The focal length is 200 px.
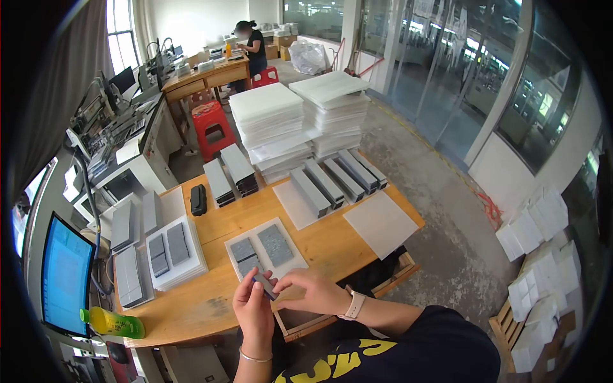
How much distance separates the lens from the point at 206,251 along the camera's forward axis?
17.37 inches

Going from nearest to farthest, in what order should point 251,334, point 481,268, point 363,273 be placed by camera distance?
point 251,334, point 363,273, point 481,268

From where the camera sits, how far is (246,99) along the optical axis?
424 millimetres

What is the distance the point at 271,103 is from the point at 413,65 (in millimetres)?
2647

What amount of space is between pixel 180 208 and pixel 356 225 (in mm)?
535

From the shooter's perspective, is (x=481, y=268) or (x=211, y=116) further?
(x=211, y=116)

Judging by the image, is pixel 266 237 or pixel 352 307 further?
pixel 266 237

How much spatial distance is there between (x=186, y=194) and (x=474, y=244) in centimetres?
200.0

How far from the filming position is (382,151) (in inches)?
74.86

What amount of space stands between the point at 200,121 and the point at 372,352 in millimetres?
1875

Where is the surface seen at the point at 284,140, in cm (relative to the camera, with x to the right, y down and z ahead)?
(-7.9, -15.5, 49.8)

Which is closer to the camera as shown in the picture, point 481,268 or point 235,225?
point 235,225

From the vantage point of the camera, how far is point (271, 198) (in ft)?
1.79

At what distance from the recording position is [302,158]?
586 millimetres

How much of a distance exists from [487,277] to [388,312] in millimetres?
1544

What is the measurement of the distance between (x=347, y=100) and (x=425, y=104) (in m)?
2.02

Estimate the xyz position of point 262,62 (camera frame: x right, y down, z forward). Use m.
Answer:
(-0.747, -1.963, 2.246)

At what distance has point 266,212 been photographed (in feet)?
1.70

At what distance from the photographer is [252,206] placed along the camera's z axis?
0.53m

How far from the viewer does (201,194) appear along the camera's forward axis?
51.8 centimetres

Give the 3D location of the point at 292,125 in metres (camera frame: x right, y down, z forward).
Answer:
(-0.055, -0.188, 0.476)

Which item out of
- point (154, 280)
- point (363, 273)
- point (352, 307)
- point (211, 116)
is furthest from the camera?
point (211, 116)

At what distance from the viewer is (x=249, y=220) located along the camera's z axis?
500 millimetres
